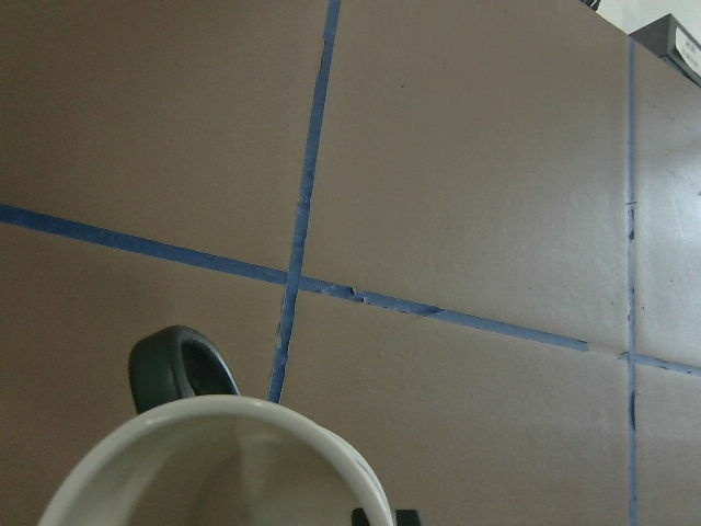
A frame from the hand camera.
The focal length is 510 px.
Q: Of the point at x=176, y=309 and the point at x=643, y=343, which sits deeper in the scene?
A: point at x=643, y=343
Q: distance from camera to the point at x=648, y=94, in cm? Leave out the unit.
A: 62.9
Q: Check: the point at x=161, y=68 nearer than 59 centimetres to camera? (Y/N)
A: Y.
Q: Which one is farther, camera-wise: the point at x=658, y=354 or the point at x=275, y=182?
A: point at x=658, y=354
